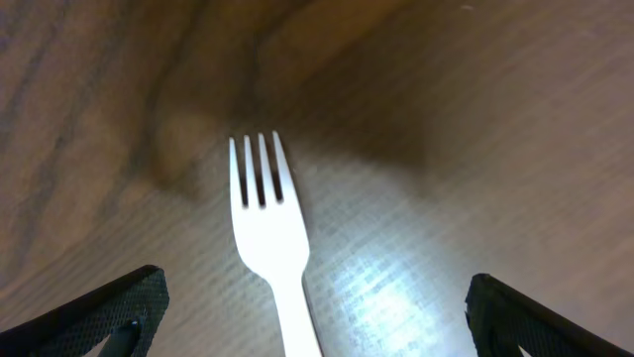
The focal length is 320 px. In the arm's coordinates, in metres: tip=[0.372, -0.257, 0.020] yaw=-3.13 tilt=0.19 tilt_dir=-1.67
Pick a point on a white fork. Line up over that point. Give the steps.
White fork: at (269, 229)
Where the gripper would land: (312, 252)
Error right in the image ≈ -0.015 m
Error up in the image ≈ 0.010 m
Image right, in the arm's axes = (cos(yaw), sin(yaw)) = (cos(-3.13), sin(-3.13)) = (-1.000, -0.012)
Image up, in the arm's axes = (-sin(yaw), cos(yaw)) = (0.012, -1.000)
Move = error right × image right + error up × image up = -0.015 × (-1.000, -0.012) + 0.010 × (0.012, -1.000) = (0.015, -0.010) m
Target = tip + move = (0.372, -0.257) + (0.015, -0.010) = (0.387, -0.267) m
Distance to move = √(0.015² + (-0.010)²) = 0.018 m
Lined up before moving (within 0.02 m)? 0.018 < 0.02, so yes
